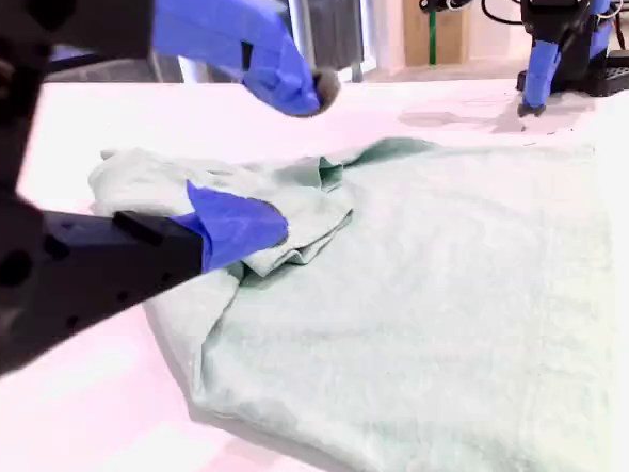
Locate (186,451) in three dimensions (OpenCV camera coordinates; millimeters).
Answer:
(-36, 67, 136)

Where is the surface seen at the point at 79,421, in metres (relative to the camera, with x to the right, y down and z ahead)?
(-0.073, 0.063, 0.151)

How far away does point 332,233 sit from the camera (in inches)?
8.72

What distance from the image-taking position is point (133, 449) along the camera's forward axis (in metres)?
0.14

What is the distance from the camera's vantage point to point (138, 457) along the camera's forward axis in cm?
13.6

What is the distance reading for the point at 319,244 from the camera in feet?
0.70

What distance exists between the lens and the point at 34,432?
0.490 ft

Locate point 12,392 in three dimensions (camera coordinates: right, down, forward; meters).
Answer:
(-0.102, 0.058, 0.166)

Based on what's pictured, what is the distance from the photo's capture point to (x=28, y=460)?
0.14 m

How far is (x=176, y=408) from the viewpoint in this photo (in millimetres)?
151

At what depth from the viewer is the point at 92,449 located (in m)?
0.14

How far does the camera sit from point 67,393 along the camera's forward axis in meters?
0.16
